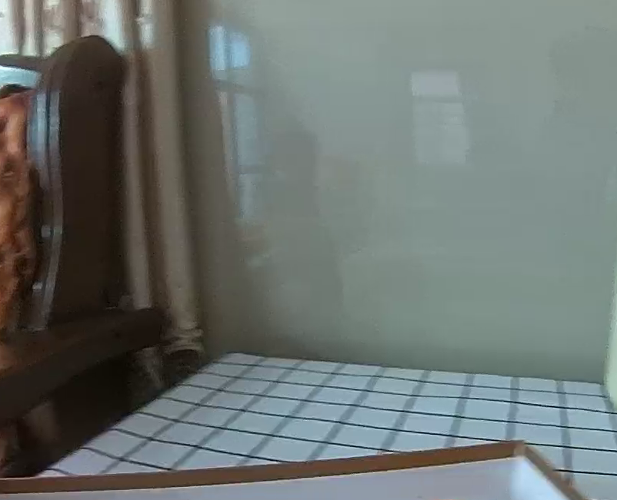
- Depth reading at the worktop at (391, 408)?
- 49.0 cm
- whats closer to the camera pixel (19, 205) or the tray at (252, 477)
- the tray at (252, 477)
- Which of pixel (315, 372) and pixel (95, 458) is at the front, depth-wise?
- pixel (95, 458)
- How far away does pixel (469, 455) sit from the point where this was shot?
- 31.0 cm
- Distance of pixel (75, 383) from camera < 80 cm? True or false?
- true
